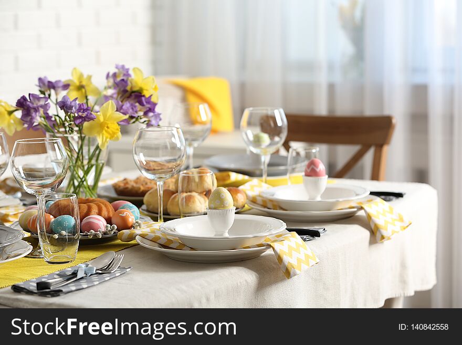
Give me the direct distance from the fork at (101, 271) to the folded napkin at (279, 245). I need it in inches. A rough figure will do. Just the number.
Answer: 12
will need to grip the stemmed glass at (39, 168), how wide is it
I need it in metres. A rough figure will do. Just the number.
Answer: 0.10
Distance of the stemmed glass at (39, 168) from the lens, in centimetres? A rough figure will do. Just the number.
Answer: 181
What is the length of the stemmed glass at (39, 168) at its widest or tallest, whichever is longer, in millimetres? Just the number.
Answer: 223
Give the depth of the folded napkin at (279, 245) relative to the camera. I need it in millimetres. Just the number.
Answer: 1681
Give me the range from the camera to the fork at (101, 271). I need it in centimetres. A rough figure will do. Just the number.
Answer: 163
